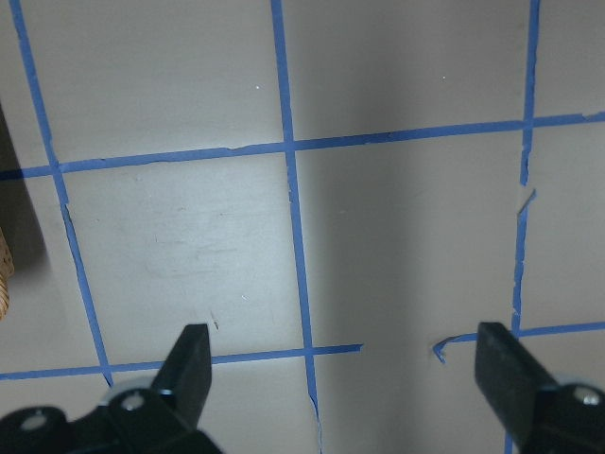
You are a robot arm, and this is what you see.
Measured from the camera, the point at (386,329) is 48.3 cm away.
In this image, the depth of the point at (208,62) is roughly 41.5 cm.
Measured in 3D, the distance from the point at (534,288) to the point at (386,329) is 16.6 cm.
The point at (231,96) lies at roughly 42.3 cm from the camera.
The point at (257,144) is at a depth of 43.4 cm.
The point at (243,41) has a depth from the camera of 41.1 cm.
The z-distance from the camera to the point at (534,288) is 47.4 cm.
